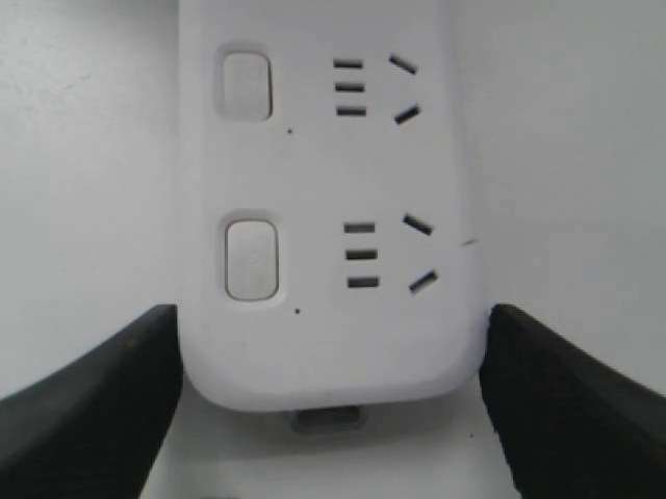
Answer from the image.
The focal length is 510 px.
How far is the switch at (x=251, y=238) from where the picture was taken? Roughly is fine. 11 cm
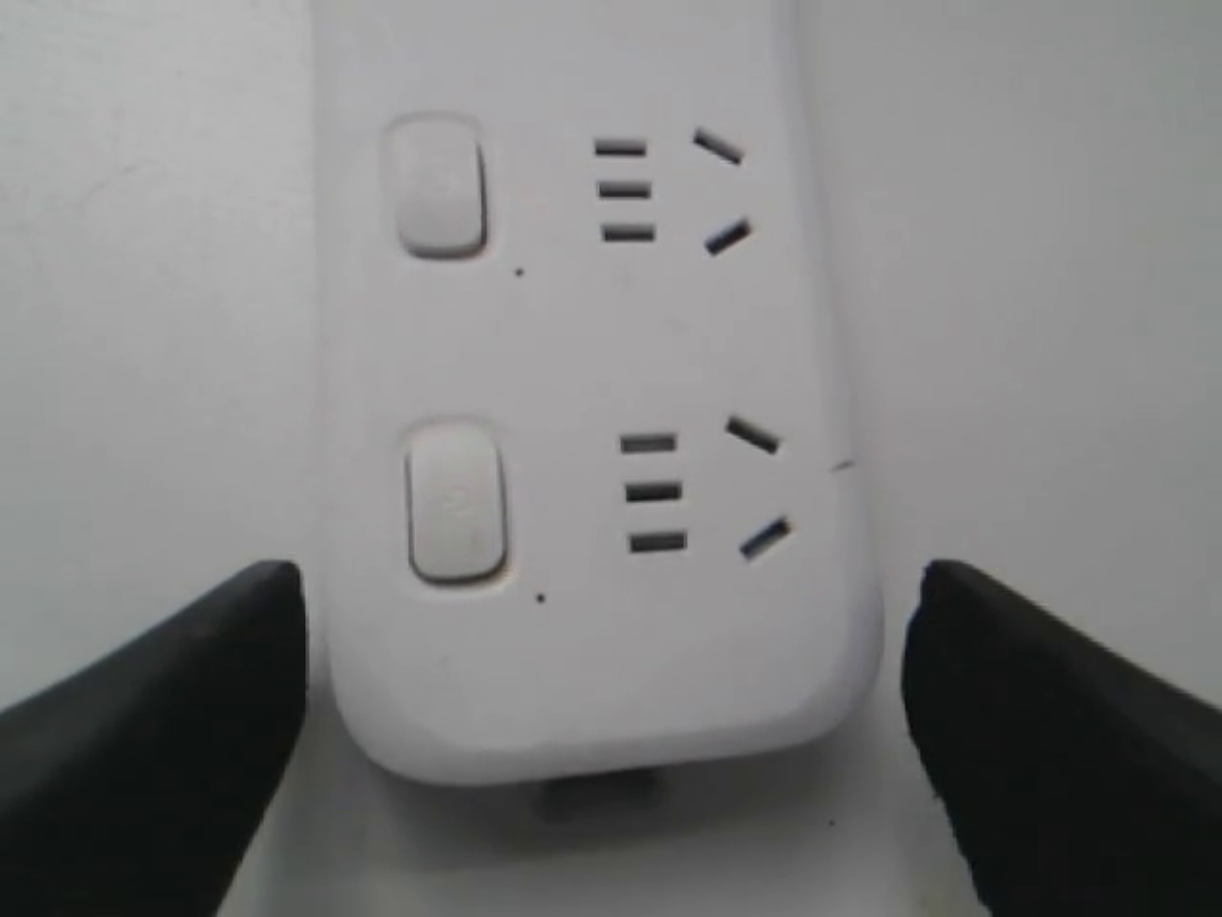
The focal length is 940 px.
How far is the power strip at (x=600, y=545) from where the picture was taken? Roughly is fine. 12 cm
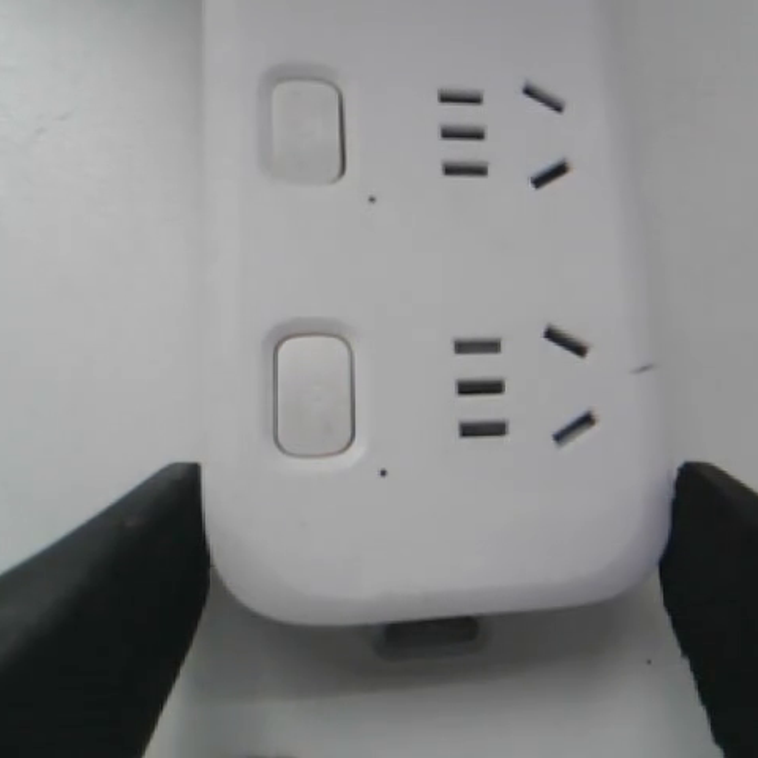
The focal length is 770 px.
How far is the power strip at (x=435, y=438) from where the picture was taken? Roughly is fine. 11 cm
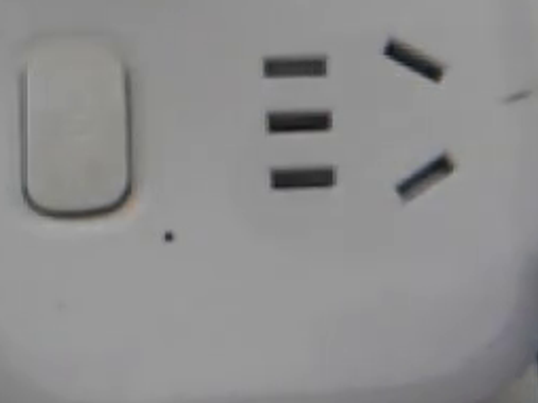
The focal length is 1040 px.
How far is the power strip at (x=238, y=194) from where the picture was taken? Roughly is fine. 11 cm
